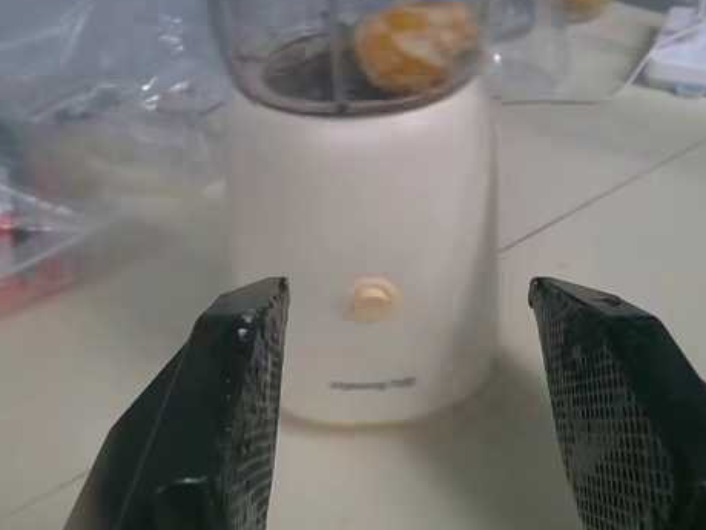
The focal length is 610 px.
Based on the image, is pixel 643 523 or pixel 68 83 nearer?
pixel 643 523

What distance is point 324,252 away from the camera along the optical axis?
0.245 m

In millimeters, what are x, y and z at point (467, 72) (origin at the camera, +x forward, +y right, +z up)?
(227, 43, 73)

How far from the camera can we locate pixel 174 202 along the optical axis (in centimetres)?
44.5

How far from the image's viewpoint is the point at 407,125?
22.1 cm

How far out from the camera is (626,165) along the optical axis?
45.9cm

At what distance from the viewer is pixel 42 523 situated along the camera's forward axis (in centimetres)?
26.1

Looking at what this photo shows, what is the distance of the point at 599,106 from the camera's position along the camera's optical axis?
1.772 ft

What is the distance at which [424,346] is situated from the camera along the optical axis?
0.887ft

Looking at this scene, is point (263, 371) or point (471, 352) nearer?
point (263, 371)

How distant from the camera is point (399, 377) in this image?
27.7 centimetres

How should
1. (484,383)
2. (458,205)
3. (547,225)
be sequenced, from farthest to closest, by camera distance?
1. (547,225)
2. (484,383)
3. (458,205)

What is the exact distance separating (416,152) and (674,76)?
0.445 metres

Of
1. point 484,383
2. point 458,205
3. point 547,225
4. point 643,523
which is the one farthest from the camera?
point 547,225

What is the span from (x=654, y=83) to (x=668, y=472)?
593mm

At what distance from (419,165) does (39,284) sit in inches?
10.47

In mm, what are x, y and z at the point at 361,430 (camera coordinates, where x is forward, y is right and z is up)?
(287, 4, -78)

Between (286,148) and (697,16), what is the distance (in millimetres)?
613

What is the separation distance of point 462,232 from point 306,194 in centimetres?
6.8

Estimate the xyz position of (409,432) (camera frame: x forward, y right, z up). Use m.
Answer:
(0.285, 0.026, -0.078)

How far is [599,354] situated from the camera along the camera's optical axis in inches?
2.97

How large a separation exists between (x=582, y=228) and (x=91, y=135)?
361mm

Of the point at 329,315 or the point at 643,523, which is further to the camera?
the point at 329,315
